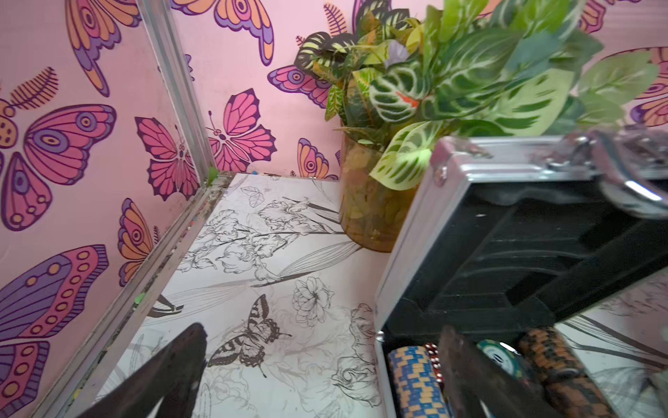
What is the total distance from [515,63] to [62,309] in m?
0.487

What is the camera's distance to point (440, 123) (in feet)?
0.567

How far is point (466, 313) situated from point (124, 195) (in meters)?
0.477

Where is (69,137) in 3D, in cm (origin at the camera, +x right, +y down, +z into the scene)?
(-29.7, -7.4, 27.3)

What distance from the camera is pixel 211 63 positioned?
1.391 ft

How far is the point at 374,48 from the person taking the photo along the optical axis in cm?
25.8

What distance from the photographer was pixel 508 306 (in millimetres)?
253

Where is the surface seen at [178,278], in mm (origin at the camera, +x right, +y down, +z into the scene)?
(-201, 96, 328)

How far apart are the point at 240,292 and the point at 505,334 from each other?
31.3cm

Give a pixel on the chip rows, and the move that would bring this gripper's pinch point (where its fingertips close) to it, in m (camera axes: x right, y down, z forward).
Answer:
(415, 376), offset (0.083, 0.093, 0.114)

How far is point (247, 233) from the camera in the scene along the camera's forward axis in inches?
15.42

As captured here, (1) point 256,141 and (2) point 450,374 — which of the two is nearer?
(2) point 450,374

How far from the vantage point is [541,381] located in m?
0.227

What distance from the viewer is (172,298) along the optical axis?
0.308 m

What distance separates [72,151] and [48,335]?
0.200 meters

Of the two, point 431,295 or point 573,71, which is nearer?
point 573,71

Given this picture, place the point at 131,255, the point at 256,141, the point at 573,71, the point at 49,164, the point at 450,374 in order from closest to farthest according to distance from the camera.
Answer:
1. the point at 450,374
2. the point at 573,71
3. the point at 49,164
4. the point at 131,255
5. the point at 256,141

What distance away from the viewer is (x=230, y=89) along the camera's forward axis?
17.66 inches
